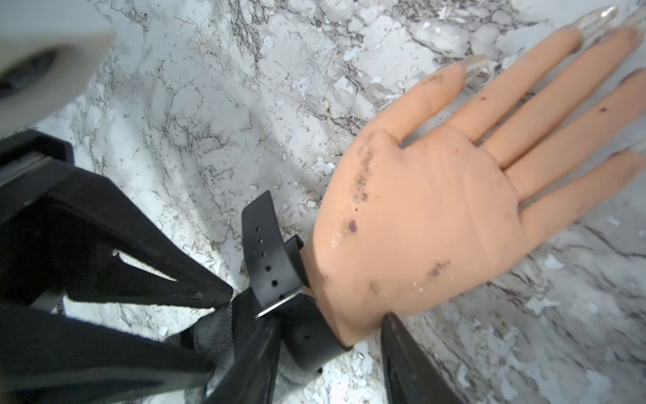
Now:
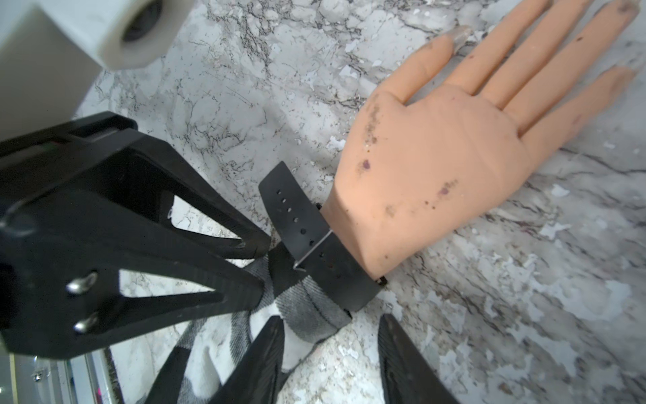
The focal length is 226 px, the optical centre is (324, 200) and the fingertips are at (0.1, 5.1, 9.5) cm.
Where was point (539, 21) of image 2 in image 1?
[564, 65]
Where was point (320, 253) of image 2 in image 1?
[289, 307]
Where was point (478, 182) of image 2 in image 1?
[471, 266]
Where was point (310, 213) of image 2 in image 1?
[285, 264]
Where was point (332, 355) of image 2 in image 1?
[297, 397]
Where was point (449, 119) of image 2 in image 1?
[449, 176]
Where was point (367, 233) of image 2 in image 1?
[347, 307]
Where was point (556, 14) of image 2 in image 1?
[582, 67]
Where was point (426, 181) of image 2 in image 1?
[417, 255]
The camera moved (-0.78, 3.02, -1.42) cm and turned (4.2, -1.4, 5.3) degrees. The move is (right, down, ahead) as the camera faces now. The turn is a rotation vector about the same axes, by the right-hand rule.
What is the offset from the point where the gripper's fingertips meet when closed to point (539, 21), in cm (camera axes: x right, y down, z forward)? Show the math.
Match in image 1: (564, 65)
Lens distortion: small, but non-square pixels can throw off triangulation
Depth ~ 13.0 cm
Right of the camera ~ 12.4 cm
Down from the camera ~ -9.7 cm
From the fingertips = (right, down, depth) - fingertips = (12.4, -9.7, 13.0) - (0.1, 5.1, 9.5) = (12.3, -14.8, 3.5) cm
Between the fingers? no
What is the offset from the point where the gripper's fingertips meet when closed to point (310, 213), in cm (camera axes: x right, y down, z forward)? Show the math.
Match in image 1: (285, 264)
Lens distortion: small
Corrected for the turn = (285, 264) rotated by (-4.2, 1.4, -5.3) degrees = (297, 285)
Disparity in y = 285 - 213 = 72 px
Pixels from centre = 285 - 200 = 85 px
Depth = (focal length * move down - pixels from centre * move ahead) / disparity = (226 * 3.02 - 85 * (-1.42)) / 72 = (682.52 - (-120.7)) / 72 = 803.22 / 72 = 11.2 cm
Right of the camera = (x - centre x) * depth / focal length = (310 - 324) * 11.2 / 226 = -0.7 cm
Down from the camera = (y - centre y) * depth / focal length = (213 - 200) * 11.2 / 226 = 0.6 cm
From the fingertips = (right, down, depth) - fingertips = (-0.7, 0.6, 11.2) - (0.1, 5.1, 9.5) = (-0.8, -4.5, 1.7) cm
Between the fingers? no
